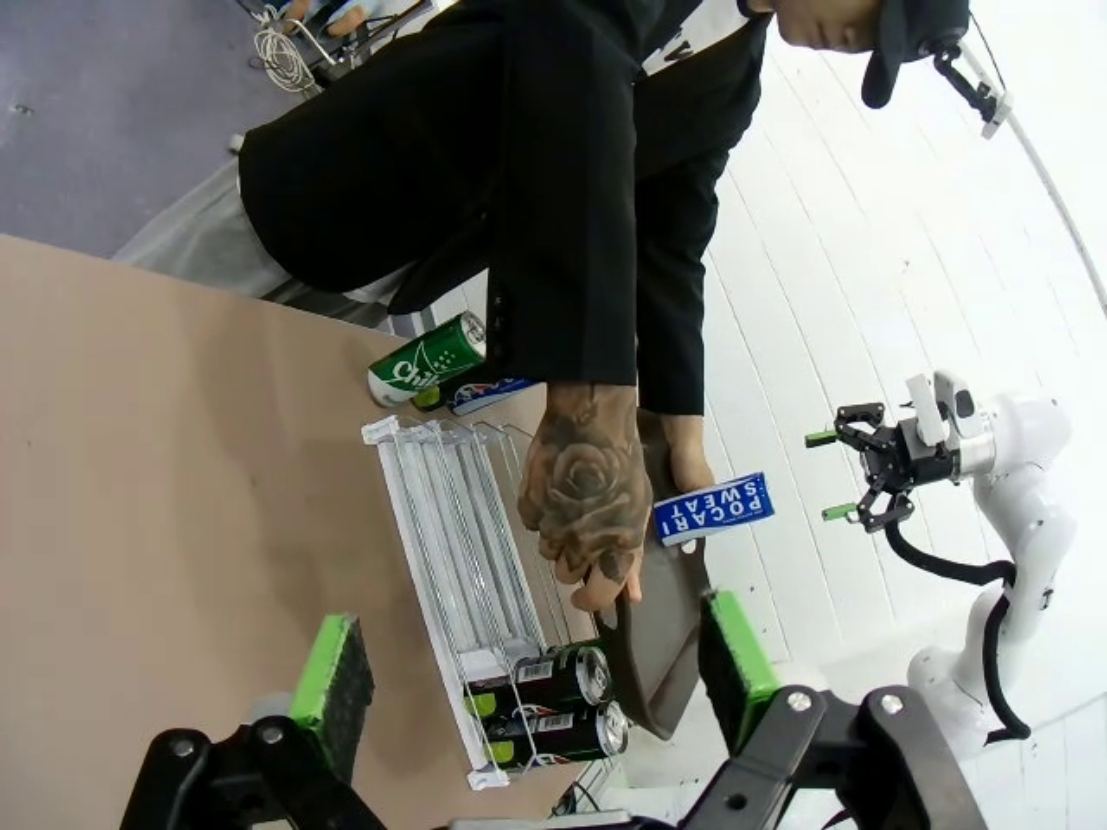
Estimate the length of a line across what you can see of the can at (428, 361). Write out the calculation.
Physical span ≈ 4.7 cm
Endpoints: (416, 340), (439, 382)
Apparent span = √((439 − 416)² + (382 − 340)²) = 48 px
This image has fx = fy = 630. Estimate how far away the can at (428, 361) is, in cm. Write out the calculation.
Distance = focal length × physical span ÷ apparent span = 630 × 4.7 ÷ 48 = 61.7 cm
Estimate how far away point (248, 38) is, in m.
1.920
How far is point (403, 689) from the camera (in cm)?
51.6
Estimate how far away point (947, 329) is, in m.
1.808
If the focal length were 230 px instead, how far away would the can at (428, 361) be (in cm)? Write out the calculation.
Distance = focal length × physical span ÷ apparent span = 230 × 4.7 ÷ 48 = 22.5 cm
